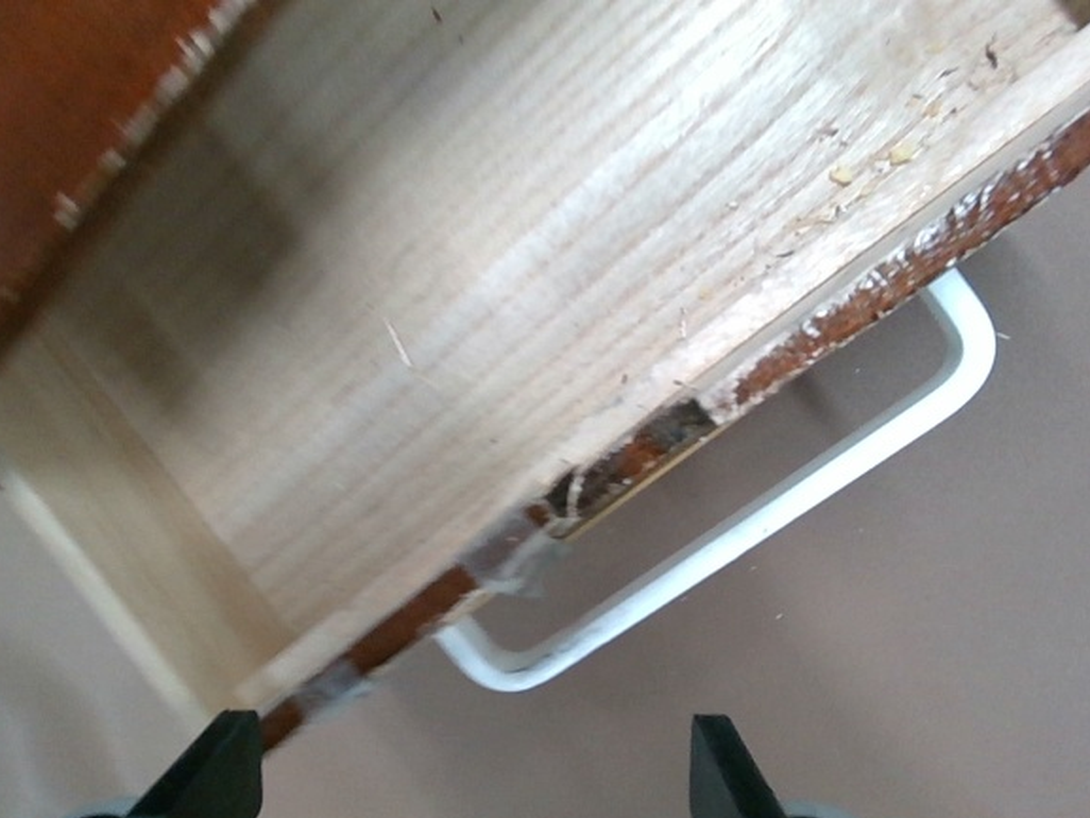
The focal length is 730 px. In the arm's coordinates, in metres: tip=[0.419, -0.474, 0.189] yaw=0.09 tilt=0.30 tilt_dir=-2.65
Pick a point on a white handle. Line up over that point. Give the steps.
White handle: at (509, 671)
Spot straight below the gripper: (545, 629)
Error right in the picture ≈ -0.009 m
Error up in the picture ≈ -0.009 m
Picture right, in the arm's axes = (cos(yaw), sin(yaw)) = (cos(0.09), sin(0.09)) = (0.996, 0.090)
Picture up, in the arm's axes = (-sin(yaw), cos(yaw)) = (-0.090, 0.996)
Move = error right × picture right + error up × picture up = -0.009 × (0.996, 0.090) + (-0.009) × (-0.090, 0.996) = (-0.008, -0.010) m
Goal = tip + move = (0.419, -0.474) + (-0.008, -0.010) = (0.411, -0.484) m
Length of the move = √((-0.008)² + (-0.010)²) = 0.013 m
Already lined up (within 0.02 m)? 0.013 < 0.02, so yes
